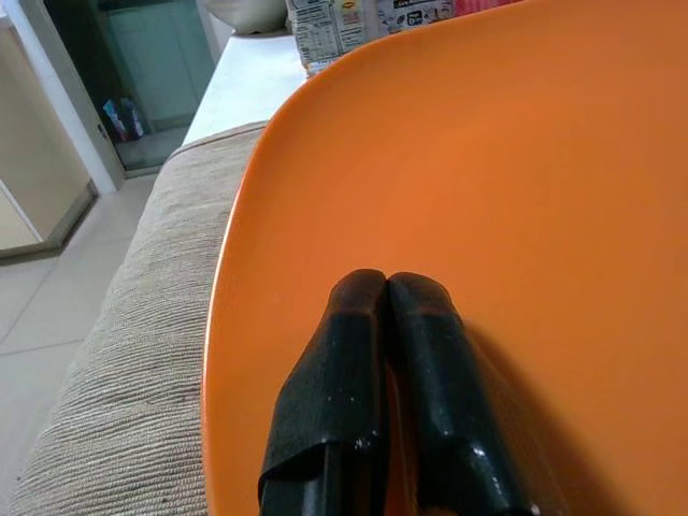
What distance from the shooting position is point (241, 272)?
0.135m

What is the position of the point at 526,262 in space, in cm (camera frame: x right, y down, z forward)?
(4.6, 0.2, 11.4)

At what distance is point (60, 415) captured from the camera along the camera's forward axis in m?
0.121

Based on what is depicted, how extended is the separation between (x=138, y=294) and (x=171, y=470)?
7.5cm

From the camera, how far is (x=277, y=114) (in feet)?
0.535

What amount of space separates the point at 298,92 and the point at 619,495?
152 millimetres

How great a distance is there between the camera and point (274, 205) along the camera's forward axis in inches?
5.75

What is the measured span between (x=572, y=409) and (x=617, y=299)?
0.032 meters

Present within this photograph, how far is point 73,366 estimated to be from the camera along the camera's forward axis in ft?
0.459

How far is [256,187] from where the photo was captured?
0.491ft

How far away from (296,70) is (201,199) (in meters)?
0.227

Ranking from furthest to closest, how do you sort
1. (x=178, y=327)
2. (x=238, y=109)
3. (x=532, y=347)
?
(x=238, y=109)
(x=178, y=327)
(x=532, y=347)

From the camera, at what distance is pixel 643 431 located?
0.273 feet

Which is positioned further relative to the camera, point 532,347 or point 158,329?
point 158,329

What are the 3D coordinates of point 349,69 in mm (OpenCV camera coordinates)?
(0, -71, 166)

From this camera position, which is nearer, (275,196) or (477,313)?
(477,313)

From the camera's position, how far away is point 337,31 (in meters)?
0.361

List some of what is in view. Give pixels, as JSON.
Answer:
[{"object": "plate", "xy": [517, 161]}]
